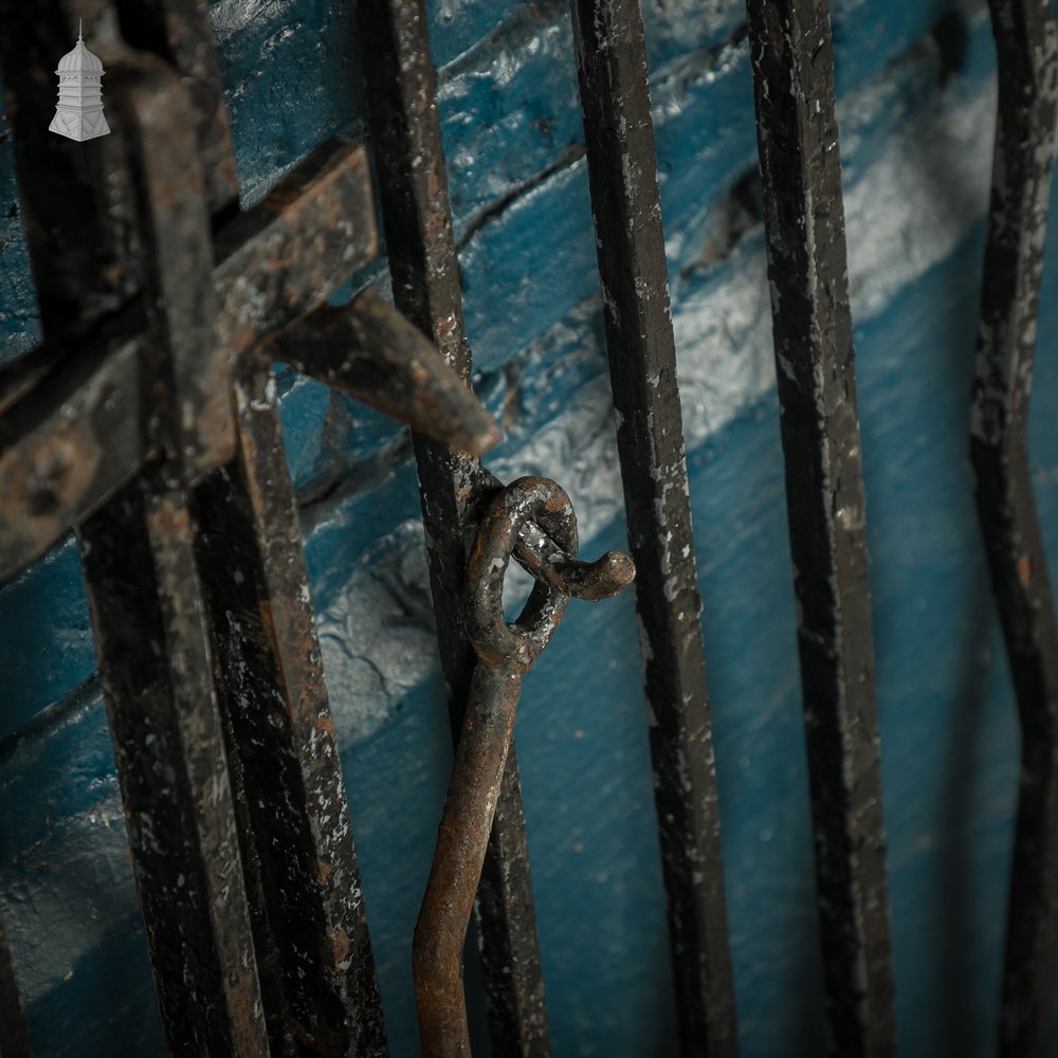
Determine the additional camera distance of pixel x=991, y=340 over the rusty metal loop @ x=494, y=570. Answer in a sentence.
Pixel x=991, y=340 is farther by 210 millimetres.
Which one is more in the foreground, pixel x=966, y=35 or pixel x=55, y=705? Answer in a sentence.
It's pixel x=55, y=705.
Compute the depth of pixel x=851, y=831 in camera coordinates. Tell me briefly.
Somewhere near 827 millimetres.
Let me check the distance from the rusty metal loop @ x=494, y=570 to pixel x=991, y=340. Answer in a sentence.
They're about 294 millimetres apart.
